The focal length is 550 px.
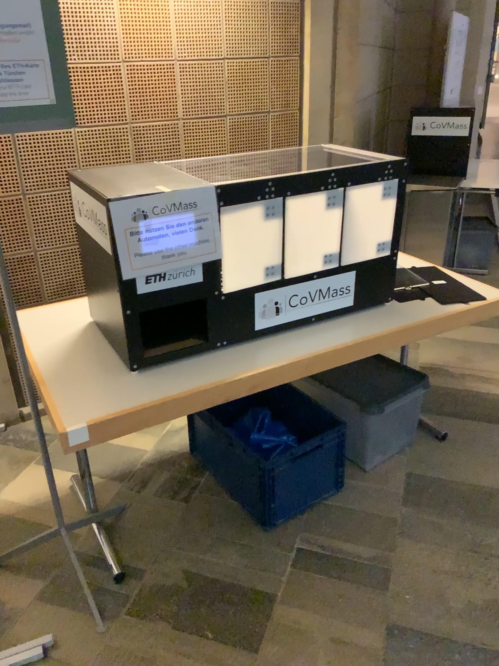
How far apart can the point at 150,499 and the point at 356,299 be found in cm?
112

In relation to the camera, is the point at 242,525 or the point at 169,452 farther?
the point at 169,452

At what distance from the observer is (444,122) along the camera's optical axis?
161 inches

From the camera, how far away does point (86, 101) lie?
7.81 feet

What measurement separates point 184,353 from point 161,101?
140cm

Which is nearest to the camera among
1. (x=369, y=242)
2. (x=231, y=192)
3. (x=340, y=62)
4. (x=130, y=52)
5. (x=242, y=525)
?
(x=231, y=192)

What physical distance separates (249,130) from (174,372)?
1.66 metres

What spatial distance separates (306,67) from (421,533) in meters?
2.25

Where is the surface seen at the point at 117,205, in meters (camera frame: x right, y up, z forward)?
(-0.35, 0.32, 1.46)

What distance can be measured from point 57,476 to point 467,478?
66.1 inches

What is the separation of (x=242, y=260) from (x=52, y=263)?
124 centimetres

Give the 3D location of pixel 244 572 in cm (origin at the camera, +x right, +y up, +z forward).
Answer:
(-1, -83, 187)

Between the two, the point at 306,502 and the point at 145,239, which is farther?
the point at 306,502

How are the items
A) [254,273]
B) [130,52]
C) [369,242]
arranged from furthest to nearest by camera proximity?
[130,52]
[369,242]
[254,273]

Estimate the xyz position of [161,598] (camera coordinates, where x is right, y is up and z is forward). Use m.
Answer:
(-0.28, -0.88, 1.79)

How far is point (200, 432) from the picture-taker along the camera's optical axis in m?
2.34

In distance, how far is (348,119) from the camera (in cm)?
313

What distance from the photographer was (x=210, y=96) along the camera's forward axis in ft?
8.71

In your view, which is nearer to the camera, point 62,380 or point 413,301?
point 62,380

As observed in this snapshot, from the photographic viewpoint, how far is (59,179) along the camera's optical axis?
2426 mm

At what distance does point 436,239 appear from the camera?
4.07m

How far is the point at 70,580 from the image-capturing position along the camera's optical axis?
184cm

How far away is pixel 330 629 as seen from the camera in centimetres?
168
